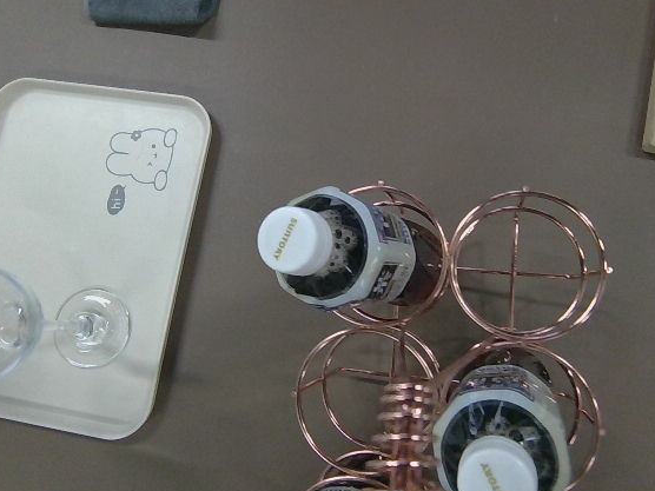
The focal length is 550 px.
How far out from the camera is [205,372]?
1.555 feet

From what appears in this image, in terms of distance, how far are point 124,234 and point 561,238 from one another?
1.258ft

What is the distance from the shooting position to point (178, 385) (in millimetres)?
475

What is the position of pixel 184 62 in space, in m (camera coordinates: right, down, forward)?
(-0.136, -0.174, 0.525)

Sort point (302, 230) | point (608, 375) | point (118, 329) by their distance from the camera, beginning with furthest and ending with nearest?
point (118, 329) → point (608, 375) → point (302, 230)

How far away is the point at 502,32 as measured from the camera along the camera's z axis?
490 mm

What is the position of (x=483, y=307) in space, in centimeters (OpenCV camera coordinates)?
(13.0, 5.2, 45.4)

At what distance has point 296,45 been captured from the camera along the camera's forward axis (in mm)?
514

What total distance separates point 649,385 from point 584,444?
70mm

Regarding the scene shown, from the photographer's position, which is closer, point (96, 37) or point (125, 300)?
point (125, 300)

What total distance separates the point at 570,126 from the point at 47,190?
0.478 m

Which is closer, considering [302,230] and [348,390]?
[302,230]

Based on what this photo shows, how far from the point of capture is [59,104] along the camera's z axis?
0.533 m

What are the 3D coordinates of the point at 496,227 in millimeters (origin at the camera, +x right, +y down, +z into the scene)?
(144, -15, 463)

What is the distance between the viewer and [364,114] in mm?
495

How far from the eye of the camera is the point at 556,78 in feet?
1.565

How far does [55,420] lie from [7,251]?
162 mm

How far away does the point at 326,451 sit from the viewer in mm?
451

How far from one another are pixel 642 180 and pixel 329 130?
0.273m

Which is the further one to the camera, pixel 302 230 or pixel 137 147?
pixel 137 147

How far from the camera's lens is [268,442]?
1.503 ft

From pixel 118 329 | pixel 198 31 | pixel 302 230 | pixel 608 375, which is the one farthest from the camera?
pixel 198 31

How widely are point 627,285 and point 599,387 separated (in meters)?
0.087
